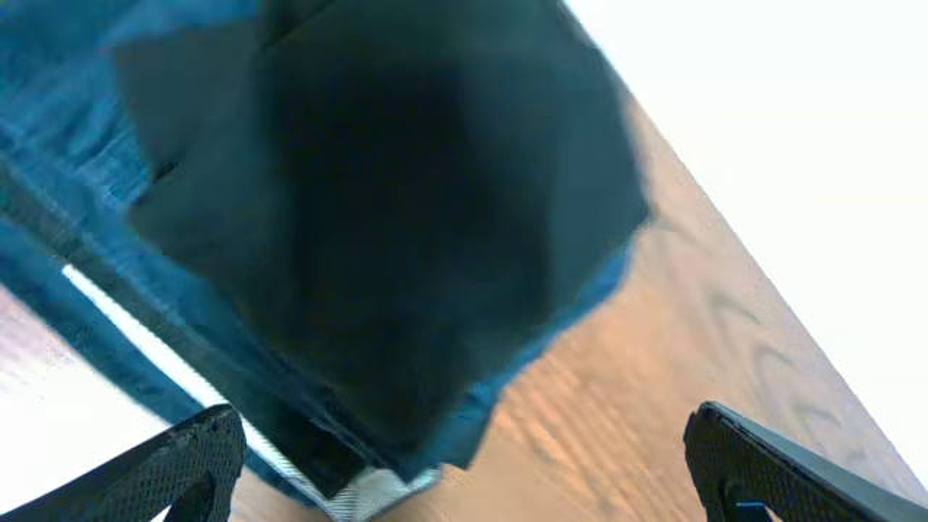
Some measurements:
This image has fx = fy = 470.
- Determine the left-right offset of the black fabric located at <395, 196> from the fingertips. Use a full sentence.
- To line the gripper up with the black fabric located at <395, 196>, it needs to move 2.7 cm left.
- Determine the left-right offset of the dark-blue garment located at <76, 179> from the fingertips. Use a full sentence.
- To line the gripper up with the dark-blue garment located at <76, 179>, it needs to move 12.9 cm left.
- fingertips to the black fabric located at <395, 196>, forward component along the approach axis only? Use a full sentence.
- The approach depth from the fingertips to the black fabric located at <395, 196> is about 10.4 cm.
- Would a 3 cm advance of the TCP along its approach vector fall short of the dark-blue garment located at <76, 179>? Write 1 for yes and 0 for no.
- 1
